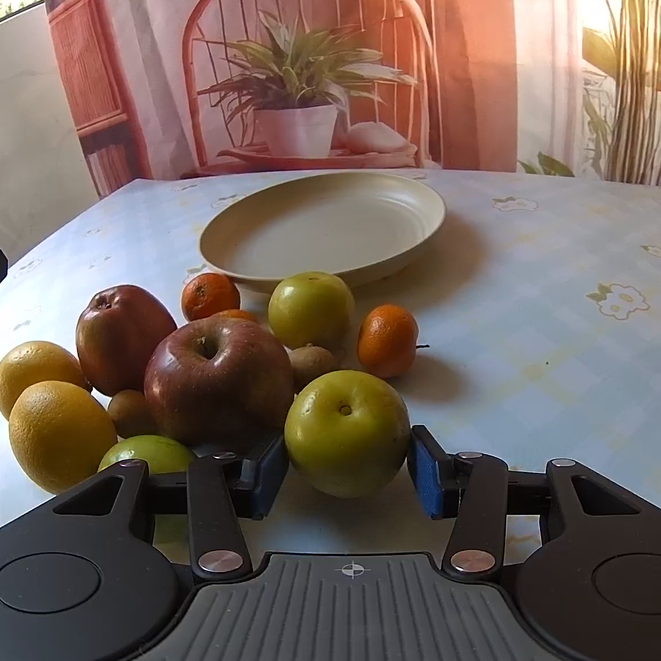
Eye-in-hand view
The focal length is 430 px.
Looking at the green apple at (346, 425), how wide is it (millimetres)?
38 mm.
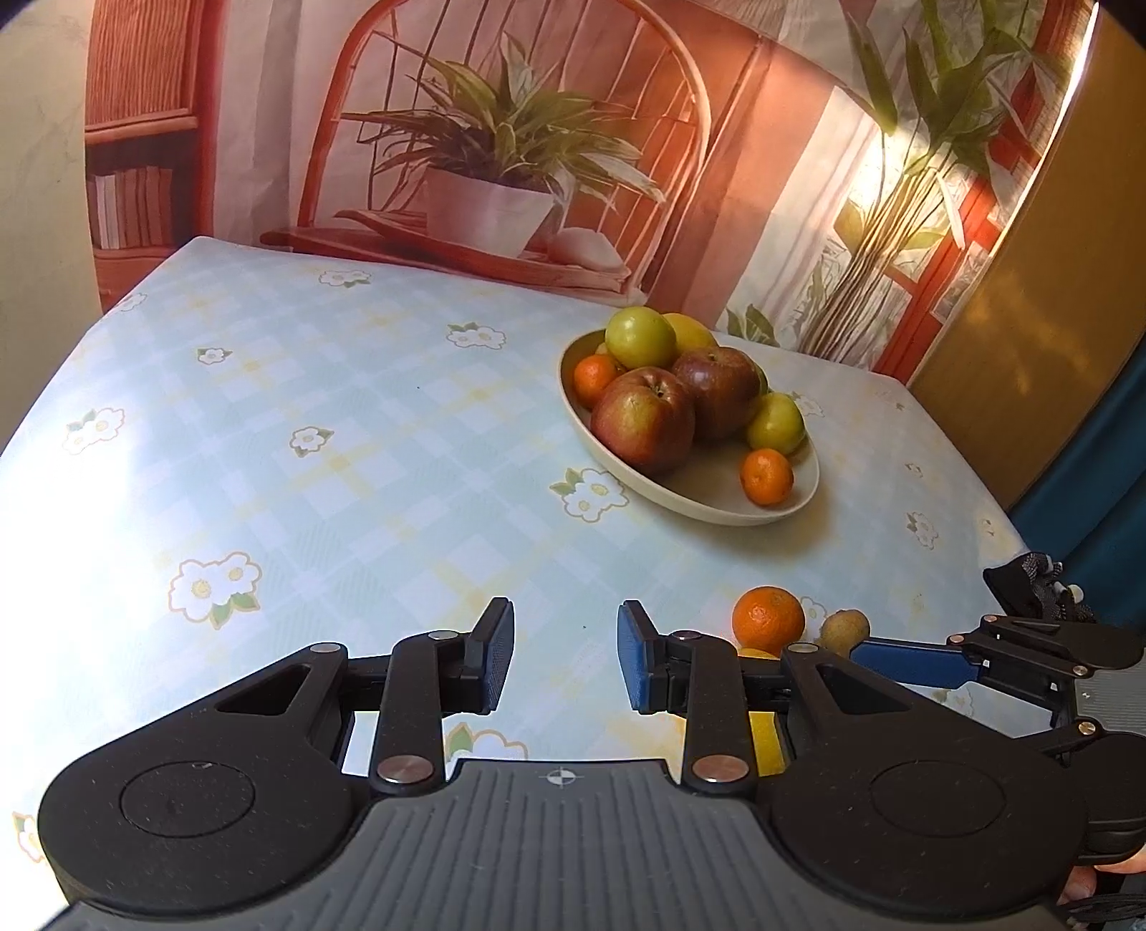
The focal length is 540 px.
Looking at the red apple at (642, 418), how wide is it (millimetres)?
59 mm.
